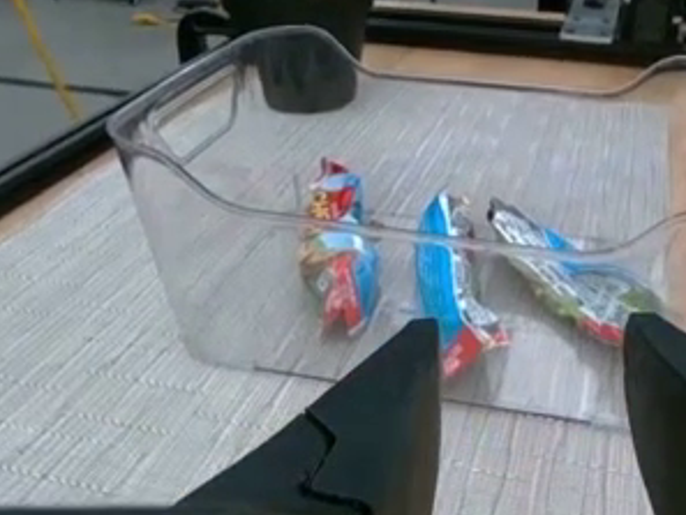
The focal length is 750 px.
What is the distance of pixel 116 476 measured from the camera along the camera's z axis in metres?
0.297

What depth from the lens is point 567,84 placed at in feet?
2.062

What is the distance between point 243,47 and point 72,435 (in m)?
0.208

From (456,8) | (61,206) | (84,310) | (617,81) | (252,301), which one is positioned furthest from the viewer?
(456,8)

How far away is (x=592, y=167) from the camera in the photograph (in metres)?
0.489

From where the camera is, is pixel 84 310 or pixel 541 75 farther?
pixel 541 75

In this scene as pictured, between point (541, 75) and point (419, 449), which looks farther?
point (541, 75)

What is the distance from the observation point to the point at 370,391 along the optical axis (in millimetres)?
81

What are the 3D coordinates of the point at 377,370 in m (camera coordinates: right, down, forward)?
(0.004, 0.013, 0.088)

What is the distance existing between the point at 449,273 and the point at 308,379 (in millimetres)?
95

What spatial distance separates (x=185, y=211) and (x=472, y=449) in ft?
0.469

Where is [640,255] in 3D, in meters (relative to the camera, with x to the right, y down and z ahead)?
(0.099, 0.000, 0.238)

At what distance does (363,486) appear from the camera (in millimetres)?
63

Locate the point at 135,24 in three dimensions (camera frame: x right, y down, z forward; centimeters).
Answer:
(-101.9, -116.9, 385.1)

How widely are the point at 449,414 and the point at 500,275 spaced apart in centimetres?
7.7

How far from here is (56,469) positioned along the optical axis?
30.2 centimetres

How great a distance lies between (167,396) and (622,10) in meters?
0.557

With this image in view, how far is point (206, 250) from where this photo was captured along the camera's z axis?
300 millimetres

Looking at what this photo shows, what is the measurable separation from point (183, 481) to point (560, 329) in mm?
150

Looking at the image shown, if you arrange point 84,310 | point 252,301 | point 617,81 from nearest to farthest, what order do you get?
point 252,301
point 84,310
point 617,81

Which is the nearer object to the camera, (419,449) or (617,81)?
(419,449)

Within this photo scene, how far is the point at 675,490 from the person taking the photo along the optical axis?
0.084m

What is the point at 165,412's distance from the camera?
323 millimetres
